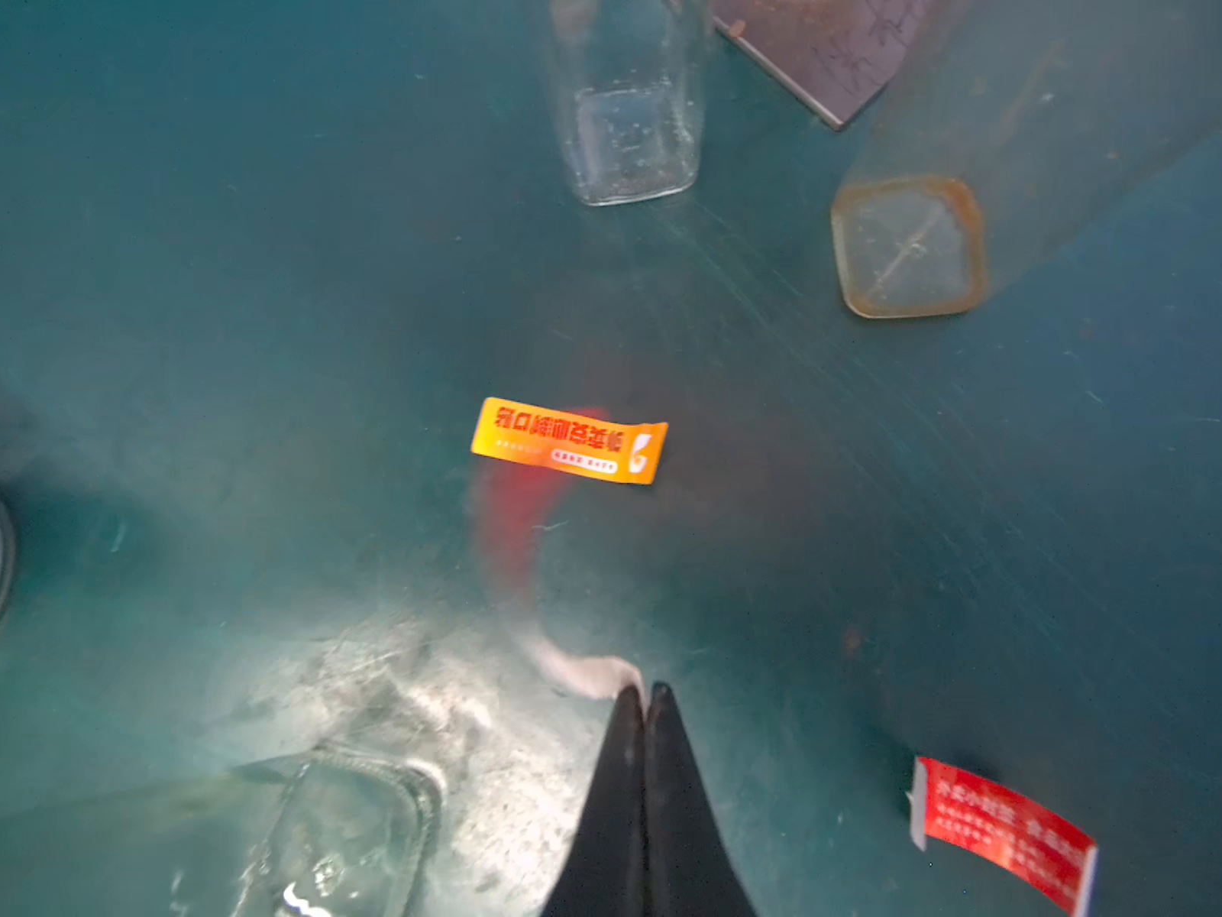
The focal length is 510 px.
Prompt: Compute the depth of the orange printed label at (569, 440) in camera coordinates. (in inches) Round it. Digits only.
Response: 8

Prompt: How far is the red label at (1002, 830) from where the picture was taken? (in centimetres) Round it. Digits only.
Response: 16

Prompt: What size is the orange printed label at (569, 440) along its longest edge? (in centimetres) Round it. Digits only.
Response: 7

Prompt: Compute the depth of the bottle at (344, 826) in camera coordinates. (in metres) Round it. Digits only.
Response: 0.18

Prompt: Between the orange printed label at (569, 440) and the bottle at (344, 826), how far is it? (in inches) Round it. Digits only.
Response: 6

